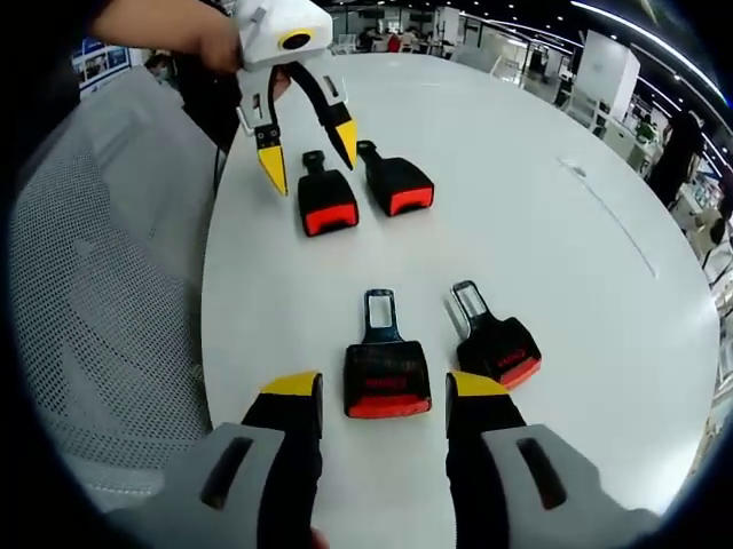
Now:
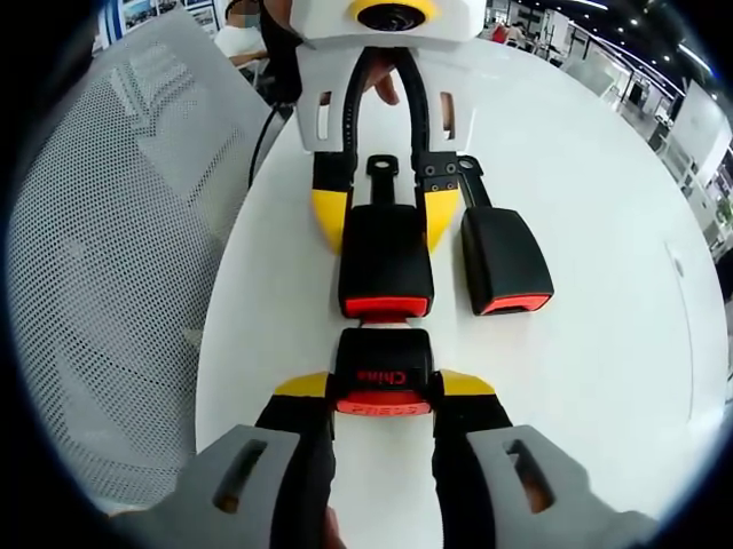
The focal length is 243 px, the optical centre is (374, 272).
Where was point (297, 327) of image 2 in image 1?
[274, 252]
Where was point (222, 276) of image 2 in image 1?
[211, 245]
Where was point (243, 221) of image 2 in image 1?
[218, 211]
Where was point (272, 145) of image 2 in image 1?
[224, 165]
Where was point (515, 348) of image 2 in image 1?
[425, 228]
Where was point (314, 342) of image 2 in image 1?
[288, 256]
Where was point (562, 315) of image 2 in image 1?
[457, 207]
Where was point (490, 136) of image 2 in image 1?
[383, 123]
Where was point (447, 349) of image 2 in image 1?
[376, 236]
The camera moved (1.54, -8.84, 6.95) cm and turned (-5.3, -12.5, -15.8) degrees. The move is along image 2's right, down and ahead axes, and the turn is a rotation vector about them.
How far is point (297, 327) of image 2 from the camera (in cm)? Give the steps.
Same point in image 1: (274, 252)
Lens distortion: small
Corrected for the turn = (274, 252) rotated by (5.3, 12.5, 15.8) degrees = (342, 213)
Disparity in y = 213 - 327 = -114 px
Pixels from centre = 213 - 272 = -59 px
Depth = (focal length * move down - pixels from centre * move ahead) / disparity = (243 * (-8.84) - (-59) * 6.95) / (-114) = (-2148.12 - (-410.05)) / (-114) = -1738.07 / (-114) = 15.2 cm
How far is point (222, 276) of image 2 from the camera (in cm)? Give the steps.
Same point in image 1: (211, 245)
Lens distortion: too large to triangulate
Depth by eye ≈ 16.1 cm
